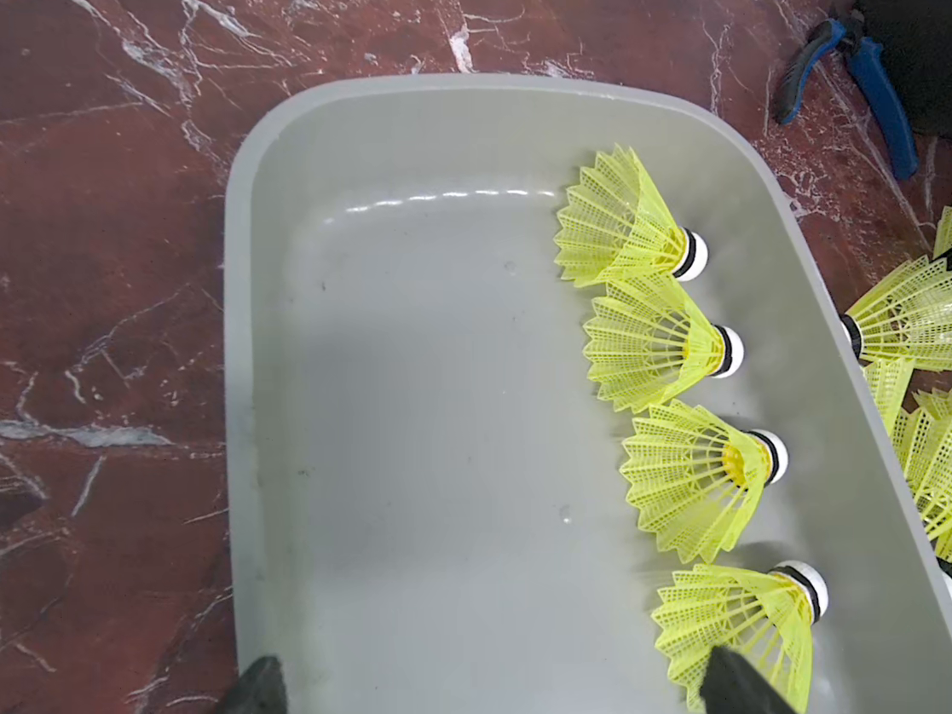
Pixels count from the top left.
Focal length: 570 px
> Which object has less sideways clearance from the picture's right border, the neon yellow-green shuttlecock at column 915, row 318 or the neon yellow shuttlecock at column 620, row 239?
the neon yellow-green shuttlecock
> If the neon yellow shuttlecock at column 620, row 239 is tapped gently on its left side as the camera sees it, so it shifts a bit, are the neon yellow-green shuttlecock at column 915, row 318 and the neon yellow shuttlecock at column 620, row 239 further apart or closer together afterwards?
closer together
